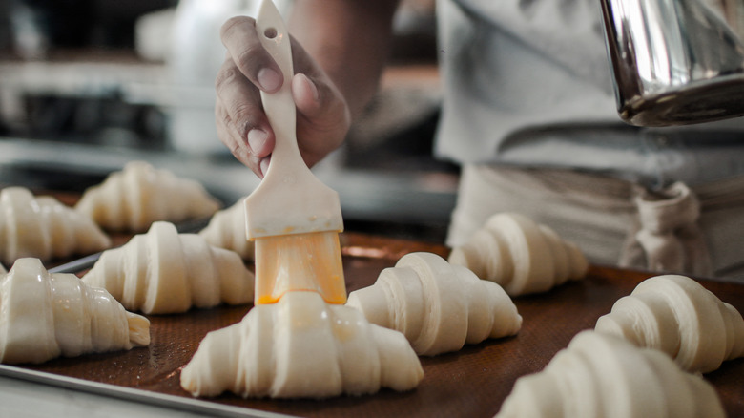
* **the brush bristles @ column 299, row 266 ↔ the unbaked croissant @ column 300, row 354 distance:** 80 millimetres
* **closer one (the unbaked croissant @ column 300, row 354, point column 134, row 207):** The unbaked croissant @ column 300, row 354
* **viewer distance to the brush bristles:** 552 millimetres
* **point column 183, row 272 z distance from camera:** 611 millimetres
* **point column 552, row 216 camera depth:** 771 millimetres
